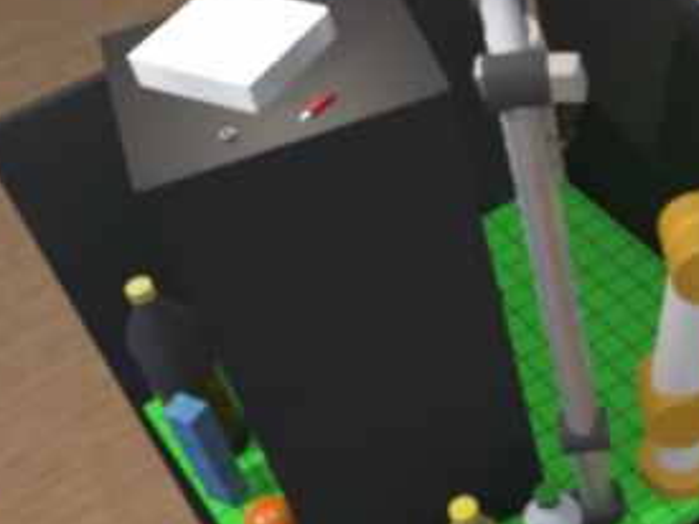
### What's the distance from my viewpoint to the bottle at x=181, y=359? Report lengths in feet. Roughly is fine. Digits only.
6

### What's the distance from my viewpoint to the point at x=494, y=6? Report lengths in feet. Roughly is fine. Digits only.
4

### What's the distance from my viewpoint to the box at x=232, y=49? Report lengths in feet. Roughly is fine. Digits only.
4

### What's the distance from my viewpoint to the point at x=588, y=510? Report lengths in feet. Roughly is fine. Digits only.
5

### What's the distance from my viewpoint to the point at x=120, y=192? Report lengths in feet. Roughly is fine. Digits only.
6

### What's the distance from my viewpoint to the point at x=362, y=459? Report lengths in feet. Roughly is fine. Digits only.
5

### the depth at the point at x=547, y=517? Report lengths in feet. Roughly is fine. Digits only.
5

